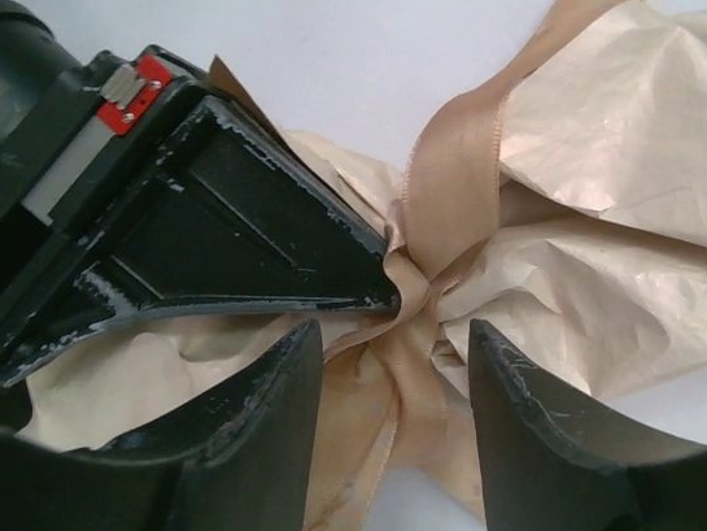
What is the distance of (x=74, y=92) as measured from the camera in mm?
133

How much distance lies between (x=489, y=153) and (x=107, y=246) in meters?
0.099

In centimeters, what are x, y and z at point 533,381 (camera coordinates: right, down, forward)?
(3.2, 2.1, 9.7)

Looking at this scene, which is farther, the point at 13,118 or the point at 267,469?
the point at 13,118

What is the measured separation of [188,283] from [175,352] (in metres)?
0.059

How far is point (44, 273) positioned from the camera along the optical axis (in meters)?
0.146

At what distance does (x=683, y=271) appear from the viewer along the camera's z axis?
5.19 inches

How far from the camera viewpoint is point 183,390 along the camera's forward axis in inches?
7.98

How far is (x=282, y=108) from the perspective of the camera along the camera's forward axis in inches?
10.80

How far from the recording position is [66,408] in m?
0.225

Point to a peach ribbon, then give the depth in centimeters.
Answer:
(446, 166), 13.2 centimeters

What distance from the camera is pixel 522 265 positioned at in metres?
0.155

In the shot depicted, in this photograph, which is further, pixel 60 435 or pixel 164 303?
pixel 60 435

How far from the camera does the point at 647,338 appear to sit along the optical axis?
5.42 inches

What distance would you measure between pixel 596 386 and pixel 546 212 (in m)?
0.051

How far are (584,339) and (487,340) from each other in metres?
0.048

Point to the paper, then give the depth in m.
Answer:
(703, 173), 0.124 m

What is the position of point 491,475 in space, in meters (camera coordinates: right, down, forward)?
(0.028, 0.043, 0.111)

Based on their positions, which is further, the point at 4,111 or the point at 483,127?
the point at 4,111
